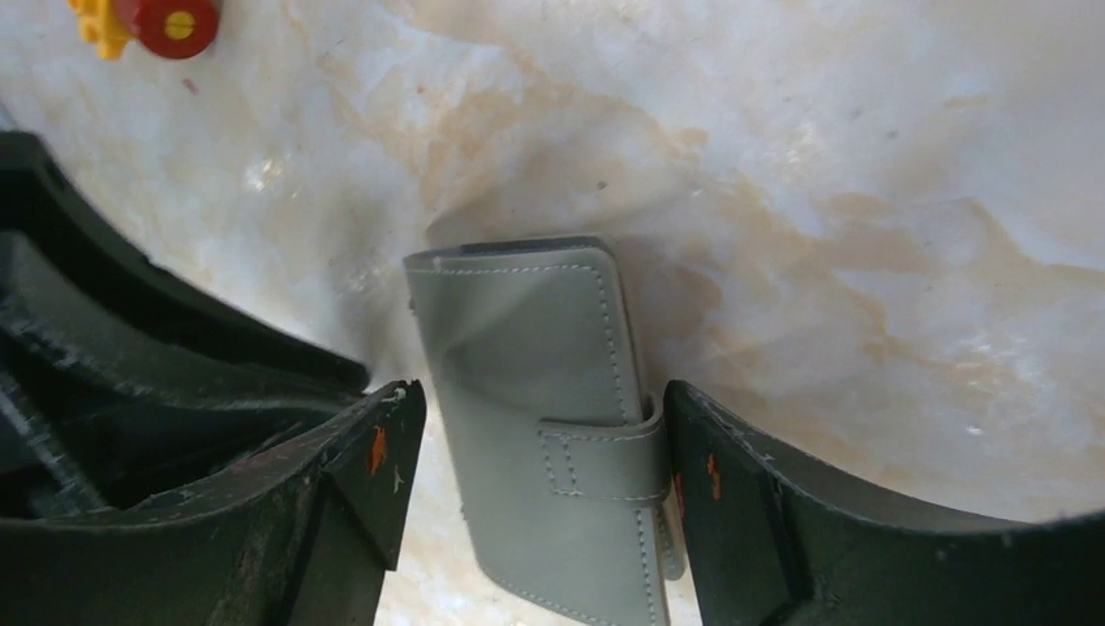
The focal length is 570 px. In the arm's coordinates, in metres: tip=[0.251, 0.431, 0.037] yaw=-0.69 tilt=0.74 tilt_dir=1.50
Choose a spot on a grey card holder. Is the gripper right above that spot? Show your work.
Grey card holder: at (550, 414)
Where the gripper would land: (537, 394)
Gap right in the image ≈ 0.008 m
Gap up in the image ≈ 0.000 m
Image right, in the arm's axes = (cos(yaw), sin(yaw)) = (cos(-0.69), sin(-0.69)) = (0.771, -0.637)
Image up, in the arm's axes = (-sin(yaw), cos(yaw)) = (0.637, 0.771)
Move = gap right × image right + gap up × image up = 0.008 × (0.771, -0.637) + 0.000 × (0.637, 0.771) = (0.006, -0.005) m
New position = tip + move = (0.251, 0.431) + (0.006, -0.005) = (0.257, 0.426) m
Length of the move = √(0.006² + (-0.005)²) = 0.008 m
Lined up (within 0.02 m)? 0.008 < 0.02, so yes
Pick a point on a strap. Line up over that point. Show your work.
Strap: at (603, 459)
Where the gripper would land: (537, 394)
Gap right in the image ≈ 0.023 m
Gap up in the image ≈ -0.009 m
Image right, in the arm's axes = (cos(yaw), sin(yaw)) = (cos(-0.69), sin(-0.69)) = (0.771, -0.637)
Image up, in the arm's axes = (-sin(yaw), cos(yaw)) = (0.637, 0.771)
Move = gap right × image right + gap up × image up = 0.023 × (0.771, -0.637) + (-0.009) × (0.637, 0.771) = (0.012, -0.022) m
New position = tip + move = (0.251, 0.431) + (0.012, -0.022) = (0.263, 0.409) m
Length of the move = √(0.012² + (-0.022)²) = 0.025 m
Lined up already (within 0.02 m)? 0.025 ≥ 0.02, so no
